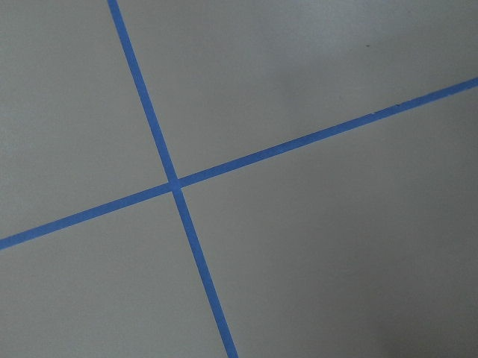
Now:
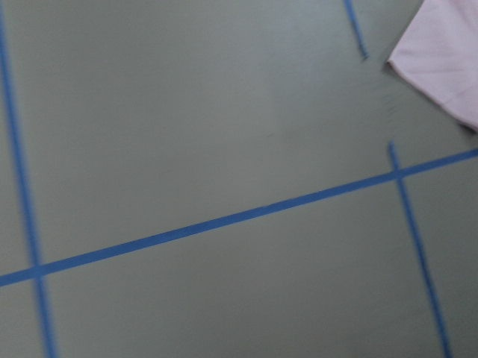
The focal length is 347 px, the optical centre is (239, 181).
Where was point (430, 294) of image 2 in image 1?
out of view
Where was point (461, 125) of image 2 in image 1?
out of view
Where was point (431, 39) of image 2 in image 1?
out of view
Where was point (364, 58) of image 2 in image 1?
out of view
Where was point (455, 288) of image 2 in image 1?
out of view
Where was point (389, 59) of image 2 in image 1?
out of view
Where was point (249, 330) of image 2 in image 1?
[325, 263]
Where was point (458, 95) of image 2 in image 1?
out of view
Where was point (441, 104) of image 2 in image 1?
out of view
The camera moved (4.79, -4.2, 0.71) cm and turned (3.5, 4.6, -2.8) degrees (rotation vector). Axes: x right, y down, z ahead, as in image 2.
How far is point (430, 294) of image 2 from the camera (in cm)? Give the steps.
Match in image 1: out of view, so can't triangulate
Depth by eye ≈ 40.1 cm
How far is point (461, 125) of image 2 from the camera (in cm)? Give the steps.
Match in image 1: out of view, so can't triangulate
Depth by eye ≈ 44.1 cm
